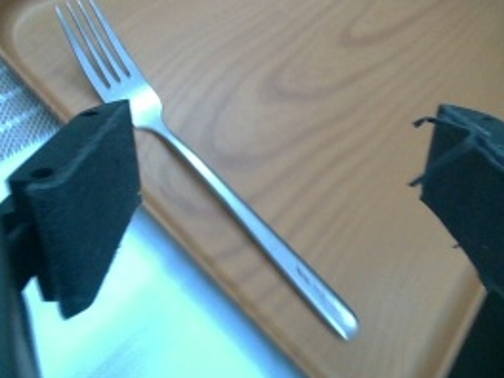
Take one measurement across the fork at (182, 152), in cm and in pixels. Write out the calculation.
Actual size ≈ 19.3 cm
Opposite edges: (65, 10), (322, 320)
Size in the image = sqrt((322 - 65)^2 + (320 - 10)^2) = 403 px
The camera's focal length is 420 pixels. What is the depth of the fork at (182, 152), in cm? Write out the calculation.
Distance from the camera = focal length * actual size / size in the image = 420 * 19.3 / 403 = 20.1 cm
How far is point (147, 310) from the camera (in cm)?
16.7
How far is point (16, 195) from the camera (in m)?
0.074
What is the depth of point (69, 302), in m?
0.083
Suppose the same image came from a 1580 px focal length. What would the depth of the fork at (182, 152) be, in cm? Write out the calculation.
Distance from the camera = focal length * actual size / size in the image = 1580 * 19.3 / 403 = 75.7 cm
